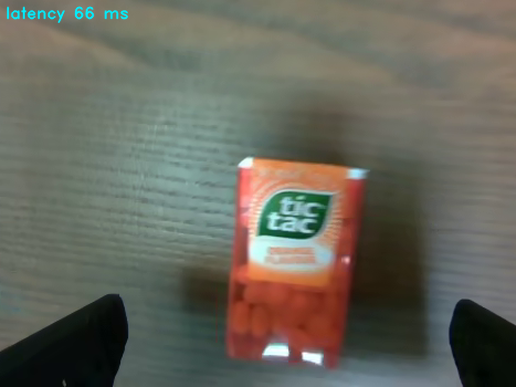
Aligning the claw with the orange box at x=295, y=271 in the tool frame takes 3 millimetres right and 8 millimetres up.
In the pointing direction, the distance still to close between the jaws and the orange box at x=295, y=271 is 12 millimetres.
